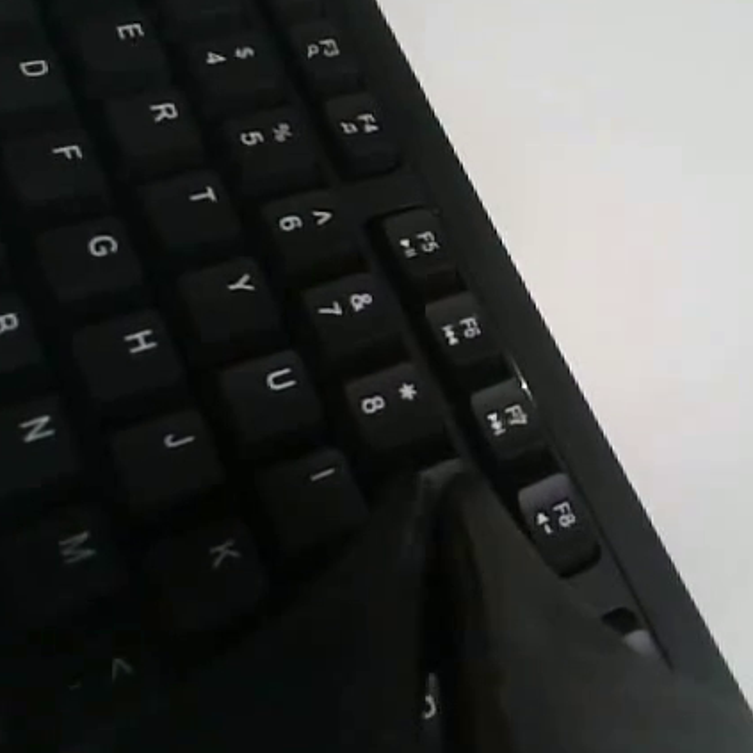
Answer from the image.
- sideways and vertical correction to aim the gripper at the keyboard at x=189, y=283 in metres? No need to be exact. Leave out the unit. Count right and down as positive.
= (-0.04, -0.03)
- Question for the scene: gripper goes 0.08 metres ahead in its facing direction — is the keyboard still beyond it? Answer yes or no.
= No
